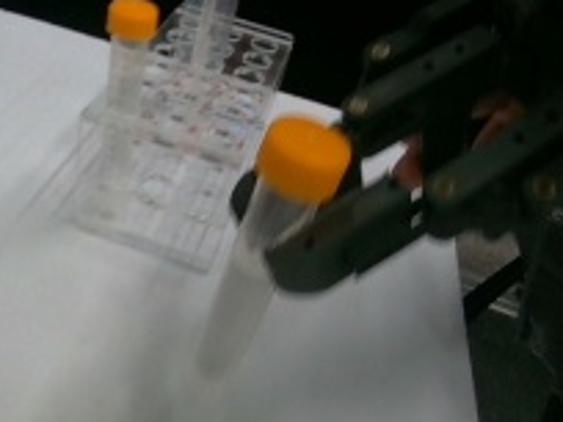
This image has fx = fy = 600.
(1) the camera and the surface at (x=249, y=406) less than 10 cm apart? Return JSON.
Solution: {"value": false}
(2) Which one is more distant from the lens: the surface at (x=407, y=266) or the surface at (x=382, y=51)? Return JSON.
Solution: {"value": "surface at (x=407, y=266)"}
(3) Quick one: depth of the surface at (x=304, y=257)? [cm] Return JSON.
Solution: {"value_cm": 15}
(4) Pick the nearer of the surface at (x=467, y=59) and the surface at (x=420, y=227). Return JSON.
Solution: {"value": "surface at (x=420, y=227)"}
